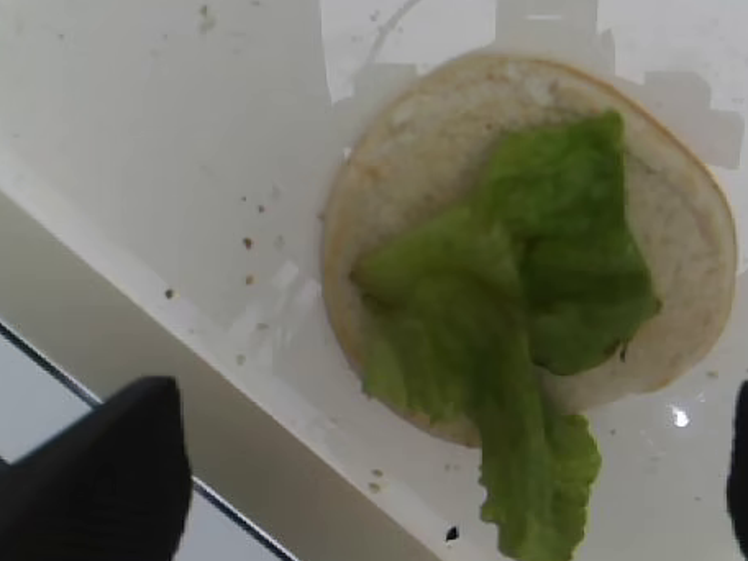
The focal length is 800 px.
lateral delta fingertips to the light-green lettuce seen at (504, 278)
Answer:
right by 9 mm
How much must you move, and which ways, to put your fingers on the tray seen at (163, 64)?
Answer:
left by 65 mm, up by 41 mm, forward by 81 mm
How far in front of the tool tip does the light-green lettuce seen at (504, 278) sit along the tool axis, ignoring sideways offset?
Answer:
40 mm
